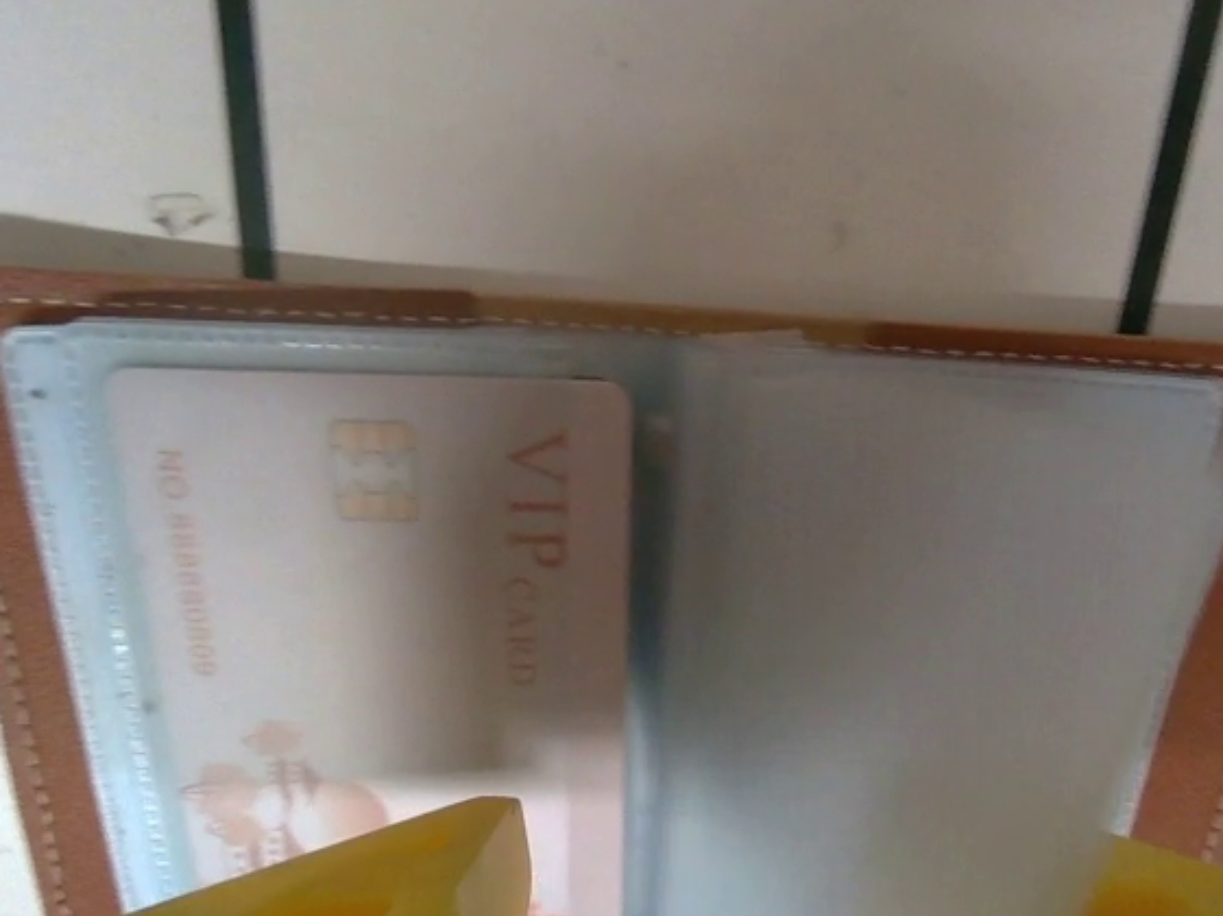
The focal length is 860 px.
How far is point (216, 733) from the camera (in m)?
0.104
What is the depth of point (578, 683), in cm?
10.3
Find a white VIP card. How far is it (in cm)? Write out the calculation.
Location: (380, 557)
Edge pixels: (158, 681), (625, 691)
Size in pixels = √((625 - 158)² + (691 - 681)²) = 467 px
True size ≈ 5.5 cm
Distance from the camera = focal length × true size / size in pixels = 860 × 5.5 / 467 = 10.1 cm
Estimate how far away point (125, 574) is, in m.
0.097
